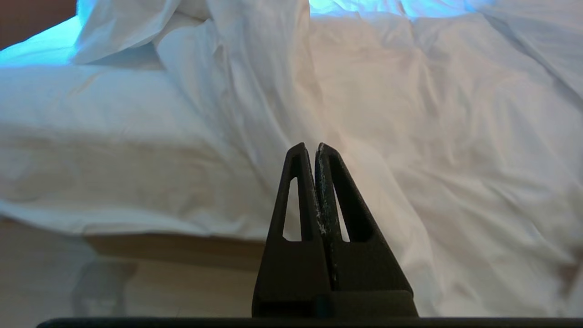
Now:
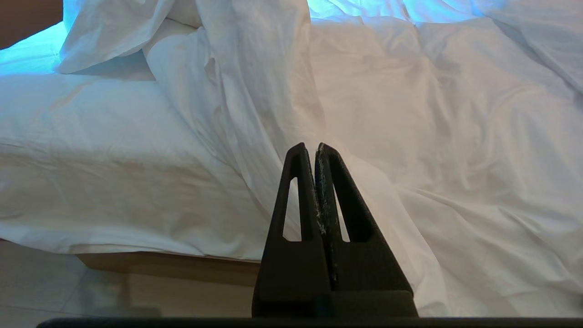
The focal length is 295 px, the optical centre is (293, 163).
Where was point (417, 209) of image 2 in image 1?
[407, 182]
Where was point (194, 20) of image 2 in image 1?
[202, 13]
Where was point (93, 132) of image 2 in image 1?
[107, 117]
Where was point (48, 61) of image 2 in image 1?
[63, 53]
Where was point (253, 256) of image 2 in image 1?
[257, 236]
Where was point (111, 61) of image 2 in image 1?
[122, 52]
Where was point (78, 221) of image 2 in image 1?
[91, 202]
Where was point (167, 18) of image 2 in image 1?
[177, 11]
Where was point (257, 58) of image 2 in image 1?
[262, 42]
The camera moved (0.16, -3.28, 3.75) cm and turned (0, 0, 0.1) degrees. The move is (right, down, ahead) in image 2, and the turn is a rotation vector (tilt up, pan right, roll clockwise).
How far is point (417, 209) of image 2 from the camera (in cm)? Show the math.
Same point in image 1: (407, 182)
Lens distortion: small
Corrected for the turn = (407, 182) rotated by (0, 0, -0.1) degrees = (407, 182)
Shift in y = 182 - 209 = -27 px
Pixels from centre = 182 - 163 = 19 px
Depth = (focal length × move down - pixels from centre × move ahead) / shift = (295 × (-3.28) - 19 × 3.75) / (-27) = (-967.6 - 71.25) / (-27) = -1038.85 / (-27) = 38.5 cm
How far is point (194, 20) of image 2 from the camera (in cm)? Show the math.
Same point in image 1: (202, 13)
Lens distortion: small
Corrected for the turn = (202, 13) rotated by (0, 0, -0.1) degrees = (202, 13)
Shift in x = 202 - 194 = 8 px, too small to triangulate
Estimated depth ≈ 53.3 cm
